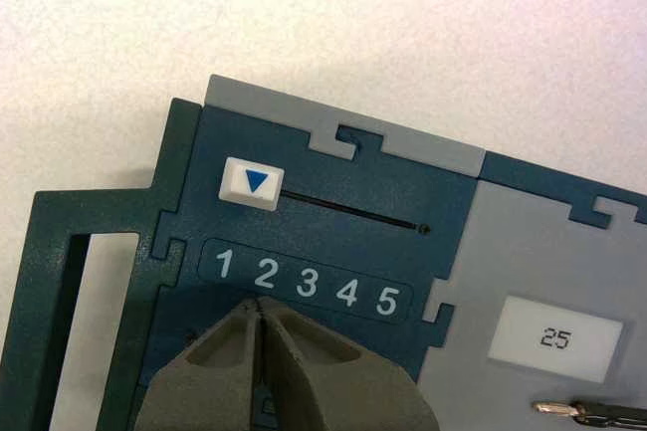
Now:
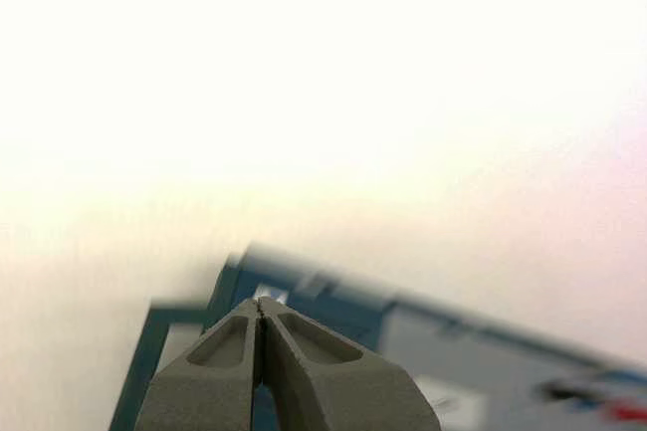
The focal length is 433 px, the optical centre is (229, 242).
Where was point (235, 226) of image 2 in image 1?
[205, 50]
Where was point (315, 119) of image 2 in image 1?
out of view
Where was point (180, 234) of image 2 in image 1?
[117, 68]
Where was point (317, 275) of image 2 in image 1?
[342, 124]
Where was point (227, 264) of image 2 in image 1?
[170, 110]
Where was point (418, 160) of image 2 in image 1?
out of view
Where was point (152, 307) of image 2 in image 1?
[36, 199]
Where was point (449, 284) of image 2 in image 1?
[546, 131]
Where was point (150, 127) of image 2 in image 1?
out of view
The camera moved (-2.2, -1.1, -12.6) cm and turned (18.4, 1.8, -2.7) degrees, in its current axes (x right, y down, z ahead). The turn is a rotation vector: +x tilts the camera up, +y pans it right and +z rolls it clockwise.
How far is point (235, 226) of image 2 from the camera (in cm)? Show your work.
In image 1: (205, 50)
Lens distortion: small
Corrected for the turn = (205, 50) rotated by (-18.4, -1.8, 2.7) degrees = (199, 199)
Parallax in x = 199 - 235 = -36 px
Pixels from centre = 199 - 229 = -30 px
Depth = (focal length · move right - pixels from centre · move ahead) / parallax = (433 · (-2.2) - (-30) · (-12.6)) / (-36) = (-952.6 - 378) / (-36) = -1330.6 / (-36) = 37.0 cm
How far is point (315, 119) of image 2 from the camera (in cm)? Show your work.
In image 1: out of view, so can't triangulate
Depth ≈ 39.9 cm
